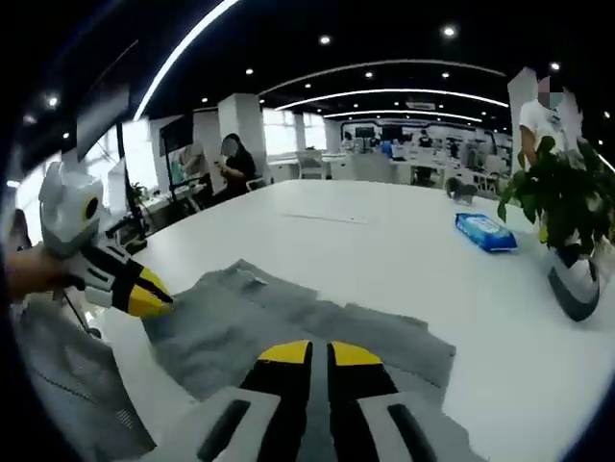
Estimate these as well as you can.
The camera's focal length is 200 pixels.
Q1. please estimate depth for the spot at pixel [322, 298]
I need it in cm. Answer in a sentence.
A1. It's 26.9 centimeters away.

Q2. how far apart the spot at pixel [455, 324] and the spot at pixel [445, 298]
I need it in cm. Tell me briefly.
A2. roughly 4.9 centimeters

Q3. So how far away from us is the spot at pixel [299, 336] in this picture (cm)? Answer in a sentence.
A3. The spot at pixel [299, 336] sits about 21.2 centimeters away.

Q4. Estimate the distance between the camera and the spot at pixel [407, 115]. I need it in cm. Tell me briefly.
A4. About 475.5 centimeters from the camera.

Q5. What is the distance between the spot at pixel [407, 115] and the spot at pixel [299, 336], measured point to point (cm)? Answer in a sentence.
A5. I get 671.3 centimeters.

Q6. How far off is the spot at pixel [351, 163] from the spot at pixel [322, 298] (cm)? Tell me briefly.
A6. roughly 130.5 centimeters

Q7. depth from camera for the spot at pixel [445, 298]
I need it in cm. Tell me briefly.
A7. Somewhere near 23.5 centimeters.

